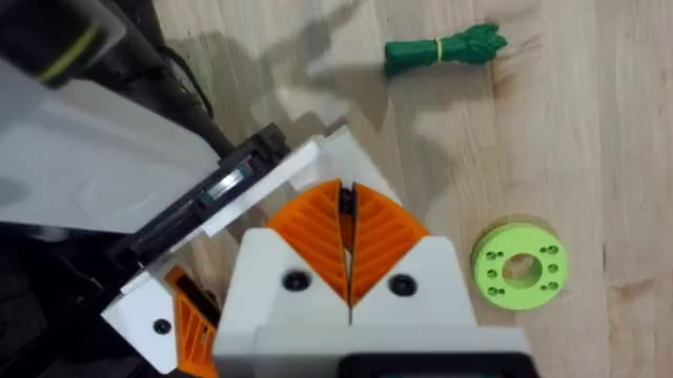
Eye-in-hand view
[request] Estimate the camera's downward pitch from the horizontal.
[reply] 74°
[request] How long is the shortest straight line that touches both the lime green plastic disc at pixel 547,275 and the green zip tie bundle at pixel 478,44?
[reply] 15 centimetres
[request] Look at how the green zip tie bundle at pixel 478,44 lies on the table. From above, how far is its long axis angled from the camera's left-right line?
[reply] 8°
